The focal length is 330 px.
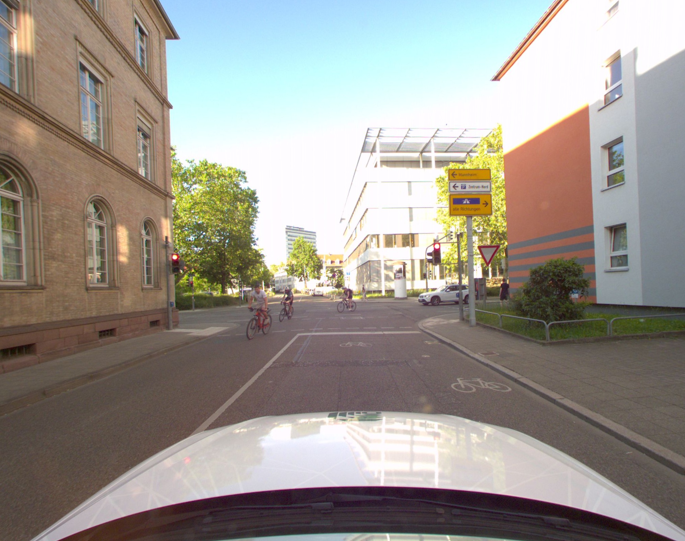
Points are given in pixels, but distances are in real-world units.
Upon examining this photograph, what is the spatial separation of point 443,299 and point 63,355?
21266 mm

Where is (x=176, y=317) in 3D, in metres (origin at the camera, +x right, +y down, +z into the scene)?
(-7.51, 2.14, 15.05)

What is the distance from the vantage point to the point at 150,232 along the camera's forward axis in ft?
45.7

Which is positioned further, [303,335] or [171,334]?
[171,334]

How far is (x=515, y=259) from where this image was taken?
16353 millimetres

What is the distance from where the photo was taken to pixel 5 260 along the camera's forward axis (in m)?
7.47

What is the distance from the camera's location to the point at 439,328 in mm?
11414

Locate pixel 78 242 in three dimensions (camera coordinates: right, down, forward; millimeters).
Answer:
(-7336, -765, 9403)

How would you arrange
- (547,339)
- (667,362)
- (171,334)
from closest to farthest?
(667,362), (547,339), (171,334)

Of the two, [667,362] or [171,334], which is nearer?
[667,362]

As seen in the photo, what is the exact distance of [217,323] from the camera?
17.5 m

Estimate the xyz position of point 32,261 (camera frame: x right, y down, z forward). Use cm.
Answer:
(-729, -20, 795)

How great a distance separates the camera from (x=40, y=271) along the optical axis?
8030 mm

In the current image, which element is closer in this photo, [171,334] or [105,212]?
[105,212]

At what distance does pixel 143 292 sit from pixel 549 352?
43.7ft

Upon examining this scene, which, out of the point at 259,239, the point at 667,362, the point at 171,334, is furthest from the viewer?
the point at 259,239

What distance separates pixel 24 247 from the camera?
791 centimetres

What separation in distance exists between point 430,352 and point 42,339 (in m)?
9.18

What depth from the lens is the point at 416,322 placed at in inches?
556

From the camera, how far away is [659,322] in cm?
790

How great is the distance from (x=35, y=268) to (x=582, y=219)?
1692 cm

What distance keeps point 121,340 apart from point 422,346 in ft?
31.5

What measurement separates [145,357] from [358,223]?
5152 cm
